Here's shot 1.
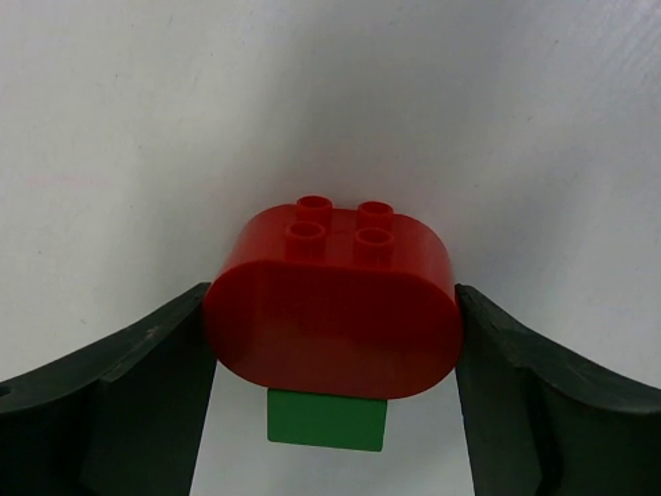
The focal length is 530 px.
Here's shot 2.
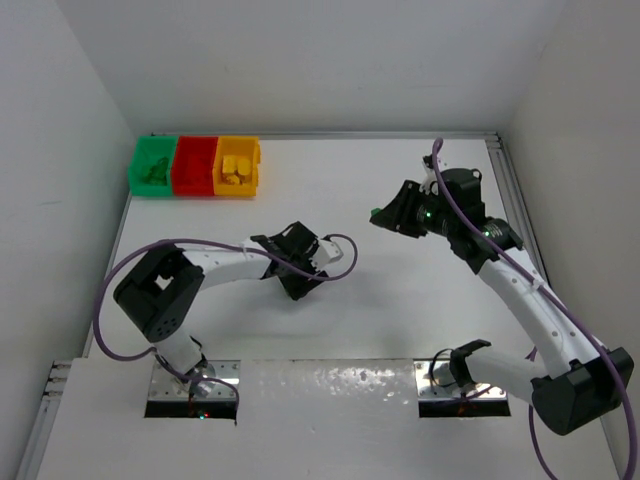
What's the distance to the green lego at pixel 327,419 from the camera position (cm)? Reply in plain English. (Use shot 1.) 13.7 centimetres or so.
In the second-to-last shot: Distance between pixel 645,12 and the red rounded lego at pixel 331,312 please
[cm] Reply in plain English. My estimate is 9.8 centimetres.
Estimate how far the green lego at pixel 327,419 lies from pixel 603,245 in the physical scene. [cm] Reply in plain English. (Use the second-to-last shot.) My estimate is 8.8 centimetres.
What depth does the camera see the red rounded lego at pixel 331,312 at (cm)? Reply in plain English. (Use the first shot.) 12.0 centimetres.
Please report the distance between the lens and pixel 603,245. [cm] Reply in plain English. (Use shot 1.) About 14.0 centimetres.
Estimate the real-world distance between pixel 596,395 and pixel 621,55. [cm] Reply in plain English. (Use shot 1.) 8.8 centimetres or so.
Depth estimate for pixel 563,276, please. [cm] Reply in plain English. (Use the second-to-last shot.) The depth is 14.6 centimetres.
